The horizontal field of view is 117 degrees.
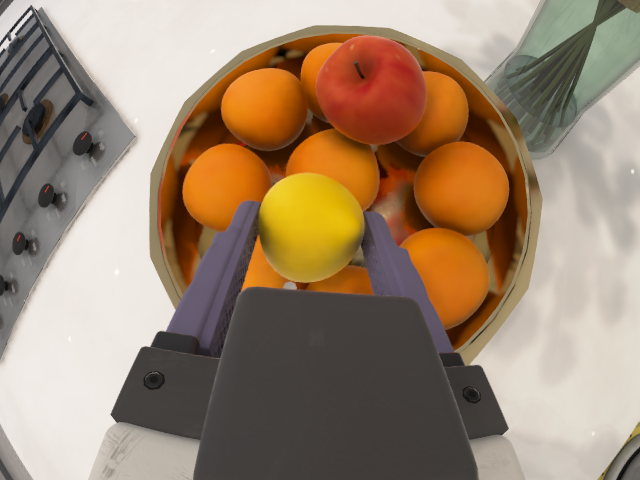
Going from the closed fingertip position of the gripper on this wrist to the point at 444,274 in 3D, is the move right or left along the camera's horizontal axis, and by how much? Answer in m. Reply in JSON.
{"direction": "right", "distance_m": 0.089}

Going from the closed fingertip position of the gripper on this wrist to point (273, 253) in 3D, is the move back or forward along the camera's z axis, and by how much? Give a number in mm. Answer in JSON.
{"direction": "back", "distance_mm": 24}

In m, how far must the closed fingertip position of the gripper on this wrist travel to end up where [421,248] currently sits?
0.09

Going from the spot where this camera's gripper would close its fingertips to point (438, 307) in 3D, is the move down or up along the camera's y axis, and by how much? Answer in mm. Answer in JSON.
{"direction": "down", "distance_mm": 58}

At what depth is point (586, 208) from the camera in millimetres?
301

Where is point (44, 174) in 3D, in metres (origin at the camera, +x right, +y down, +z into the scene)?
(-0.478, -0.114, 0.384)

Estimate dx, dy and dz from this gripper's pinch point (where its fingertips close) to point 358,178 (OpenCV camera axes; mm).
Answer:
(33, -34, 54)

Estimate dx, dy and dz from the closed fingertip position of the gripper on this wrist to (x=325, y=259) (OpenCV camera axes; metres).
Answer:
(0.007, 0.019, -0.030)

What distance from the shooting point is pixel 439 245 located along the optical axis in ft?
0.68

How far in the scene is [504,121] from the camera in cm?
22.2

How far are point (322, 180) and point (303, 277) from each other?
0.05 m

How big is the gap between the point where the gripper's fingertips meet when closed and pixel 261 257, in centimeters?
6.7

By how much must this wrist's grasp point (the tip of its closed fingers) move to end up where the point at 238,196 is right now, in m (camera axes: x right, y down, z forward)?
(-0.058, -0.023, 0.064)

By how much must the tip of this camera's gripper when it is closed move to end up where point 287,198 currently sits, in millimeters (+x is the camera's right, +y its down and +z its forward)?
(-10, -8, -30)

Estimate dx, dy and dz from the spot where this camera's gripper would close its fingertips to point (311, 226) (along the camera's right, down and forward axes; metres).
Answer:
(0.001, 0.005, -0.035)

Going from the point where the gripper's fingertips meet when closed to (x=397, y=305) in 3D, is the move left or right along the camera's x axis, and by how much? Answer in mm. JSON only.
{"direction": "right", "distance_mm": 17}

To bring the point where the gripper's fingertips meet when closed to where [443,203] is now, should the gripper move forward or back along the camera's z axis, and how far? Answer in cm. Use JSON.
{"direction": "forward", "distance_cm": 5.0}

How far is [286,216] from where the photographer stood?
0.14 m

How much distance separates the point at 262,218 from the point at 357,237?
46 millimetres

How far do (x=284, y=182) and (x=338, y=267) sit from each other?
0.158ft
